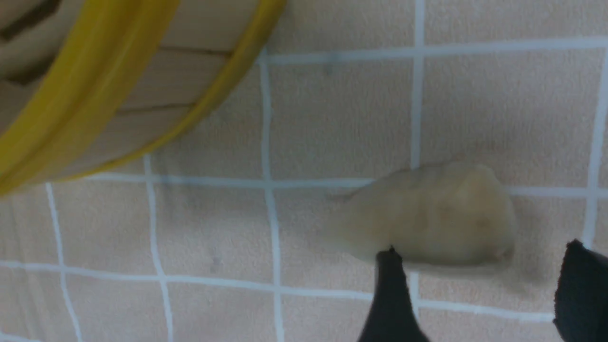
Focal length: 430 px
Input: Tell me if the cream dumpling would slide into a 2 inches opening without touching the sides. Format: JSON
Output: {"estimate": true}
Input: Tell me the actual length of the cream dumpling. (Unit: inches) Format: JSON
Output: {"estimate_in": 2.2}
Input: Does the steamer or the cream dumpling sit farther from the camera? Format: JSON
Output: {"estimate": "cream dumpling"}
